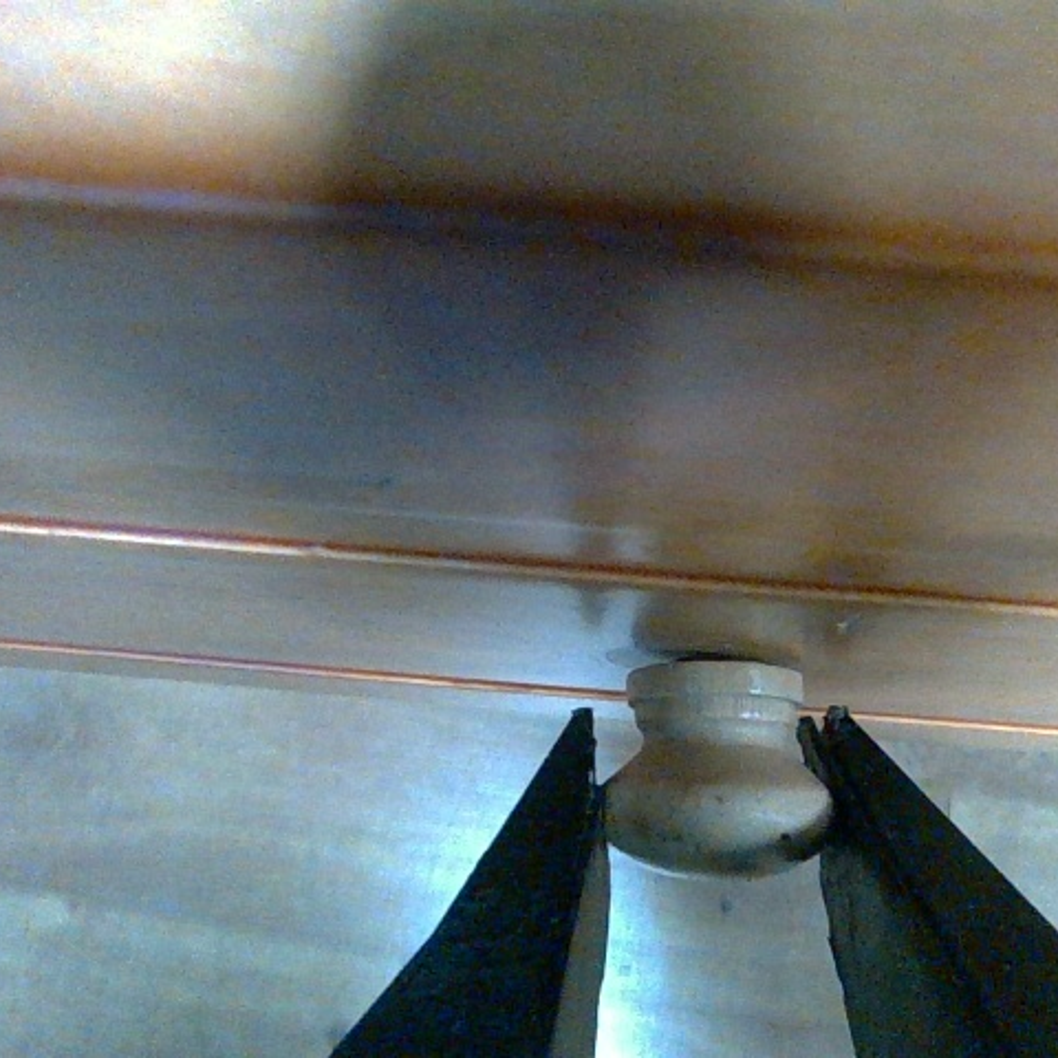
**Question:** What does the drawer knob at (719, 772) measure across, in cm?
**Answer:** About 1.8 cm across.

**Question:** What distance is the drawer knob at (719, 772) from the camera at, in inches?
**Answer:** Roughly 3.2 in from the viewpoint.

